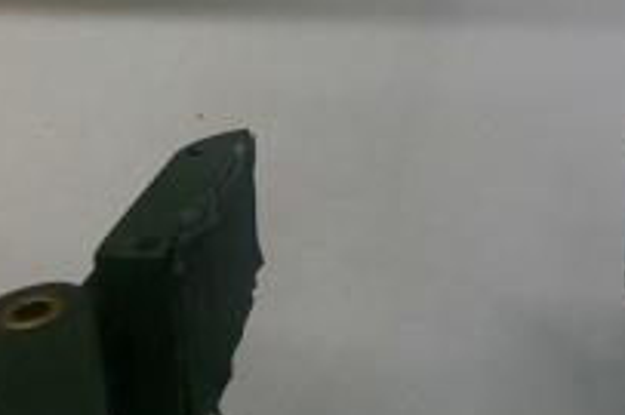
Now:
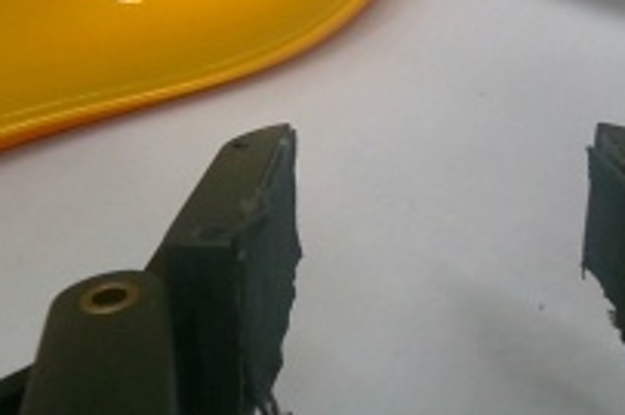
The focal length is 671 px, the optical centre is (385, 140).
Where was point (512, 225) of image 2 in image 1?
[75, 246]
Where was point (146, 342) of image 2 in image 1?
on the gripper
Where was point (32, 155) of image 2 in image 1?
out of view
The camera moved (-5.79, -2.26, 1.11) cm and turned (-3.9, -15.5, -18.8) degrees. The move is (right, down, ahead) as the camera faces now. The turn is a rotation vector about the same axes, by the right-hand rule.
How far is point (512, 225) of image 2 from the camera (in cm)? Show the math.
Match in image 1: (75, 246)
Lens distortion: small
Corrected for the turn = (75, 246) rotated by (3.9, 15.5, 18.8) degrees = (265, 125)
Disparity in x = 265 - 512 = -247 px
Pixels from centre = 265 - 385 = -120 px
Depth = (focal length · move right - pixels from centre · move ahead) / disparity = (671 · (-5.79) - (-120) · 1.11) / (-247) = (-3885.09 - (-133.2)) / (-247) = -3751.89 / (-247) = 15.2 cm
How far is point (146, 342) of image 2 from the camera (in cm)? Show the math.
Match in image 1: it moves with the camera, so can't triangulate
Estimated depth ≈ 6.2 cm
